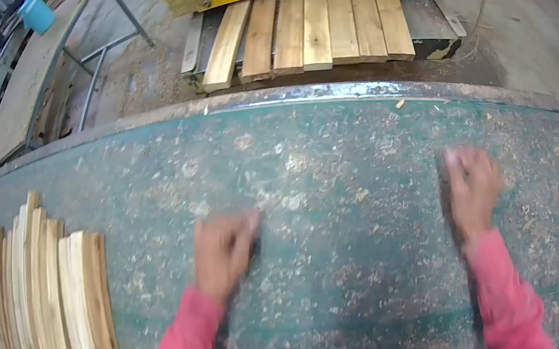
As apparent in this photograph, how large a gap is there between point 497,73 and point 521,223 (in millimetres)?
1392

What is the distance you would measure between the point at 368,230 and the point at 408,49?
0.372 meters

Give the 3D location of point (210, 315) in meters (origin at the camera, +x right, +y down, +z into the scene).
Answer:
(-0.096, 0.178, 0.325)

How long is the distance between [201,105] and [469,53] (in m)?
1.583

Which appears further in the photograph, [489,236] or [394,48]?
[394,48]

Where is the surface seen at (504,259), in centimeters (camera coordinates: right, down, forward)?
(29.9, 11.1, 27.4)

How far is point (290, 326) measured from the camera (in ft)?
1.271

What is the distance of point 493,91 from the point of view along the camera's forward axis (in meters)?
0.444

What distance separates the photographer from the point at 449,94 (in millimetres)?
465

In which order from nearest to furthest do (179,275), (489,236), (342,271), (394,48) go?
(489,236) < (342,271) < (179,275) < (394,48)

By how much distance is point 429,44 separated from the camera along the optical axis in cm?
53.7

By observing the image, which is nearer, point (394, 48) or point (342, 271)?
point (342, 271)

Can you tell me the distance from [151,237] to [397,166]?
45.6 centimetres

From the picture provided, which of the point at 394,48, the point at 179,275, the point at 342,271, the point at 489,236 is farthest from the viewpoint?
the point at 394,48

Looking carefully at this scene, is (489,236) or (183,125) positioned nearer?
(489,236)

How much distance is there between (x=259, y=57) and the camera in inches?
21.21

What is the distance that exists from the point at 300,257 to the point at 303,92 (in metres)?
0.300

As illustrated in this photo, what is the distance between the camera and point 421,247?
1.279 feet

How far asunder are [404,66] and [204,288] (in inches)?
56.72

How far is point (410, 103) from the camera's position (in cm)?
46.4

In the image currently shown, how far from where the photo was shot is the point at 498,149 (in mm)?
409

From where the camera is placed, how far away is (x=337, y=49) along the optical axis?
51.1 centimetres

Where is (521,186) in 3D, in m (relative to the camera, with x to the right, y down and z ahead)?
(0.441, 0.011, 0.377)
